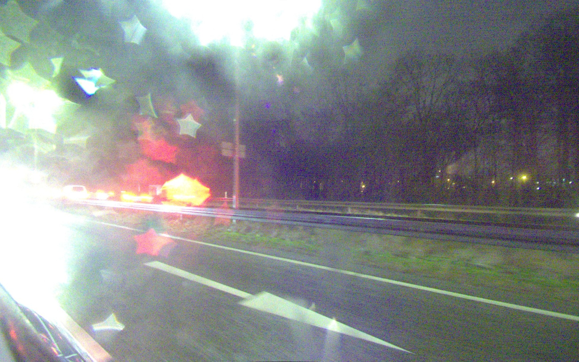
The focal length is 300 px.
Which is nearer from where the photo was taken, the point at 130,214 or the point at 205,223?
the point at 205,223

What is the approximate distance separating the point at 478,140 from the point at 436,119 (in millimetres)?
9318

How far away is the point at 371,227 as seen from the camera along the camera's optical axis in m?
6.29

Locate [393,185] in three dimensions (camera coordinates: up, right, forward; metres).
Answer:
(-0.37, 7.77, 21.58)

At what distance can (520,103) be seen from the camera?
23984mm

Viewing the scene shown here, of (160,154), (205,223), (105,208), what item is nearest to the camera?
(205,223)

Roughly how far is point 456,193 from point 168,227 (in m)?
15.5

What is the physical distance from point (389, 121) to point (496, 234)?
16.0 m

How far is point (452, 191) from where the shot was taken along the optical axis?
17763mm

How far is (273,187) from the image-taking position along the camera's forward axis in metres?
31.0

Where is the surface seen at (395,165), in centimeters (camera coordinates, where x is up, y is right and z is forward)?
(101, 789, 2151)

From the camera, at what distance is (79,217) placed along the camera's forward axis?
50.6 feet

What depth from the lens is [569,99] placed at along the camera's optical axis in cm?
2334

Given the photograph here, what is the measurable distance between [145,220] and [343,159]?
17.7 m

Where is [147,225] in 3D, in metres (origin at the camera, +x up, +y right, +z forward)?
(-1.66, -5.13, 11.25)

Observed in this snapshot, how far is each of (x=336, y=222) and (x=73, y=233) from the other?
8.46 meters

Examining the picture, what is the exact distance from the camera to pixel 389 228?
5.96 meters

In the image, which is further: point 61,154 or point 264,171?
point 264,171

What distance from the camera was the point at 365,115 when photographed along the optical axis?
1977 cm

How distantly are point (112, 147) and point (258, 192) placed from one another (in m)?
43.1

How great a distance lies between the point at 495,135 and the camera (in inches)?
1317

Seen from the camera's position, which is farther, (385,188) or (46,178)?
(46,178)

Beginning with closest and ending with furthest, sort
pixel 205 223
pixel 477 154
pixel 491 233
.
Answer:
pixel 491 233
pixel 205 223
pixel 477 154
